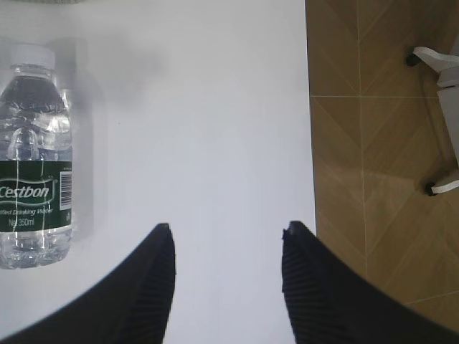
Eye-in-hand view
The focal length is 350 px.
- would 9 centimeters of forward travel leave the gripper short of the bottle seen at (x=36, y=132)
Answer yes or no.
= yes
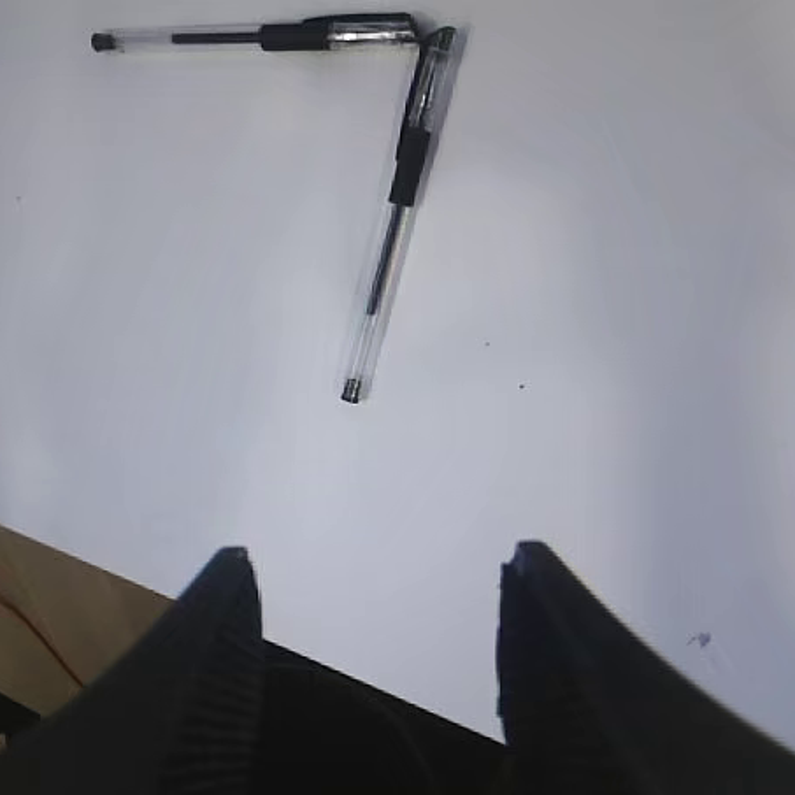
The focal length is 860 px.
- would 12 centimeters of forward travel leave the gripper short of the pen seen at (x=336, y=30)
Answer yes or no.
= yes
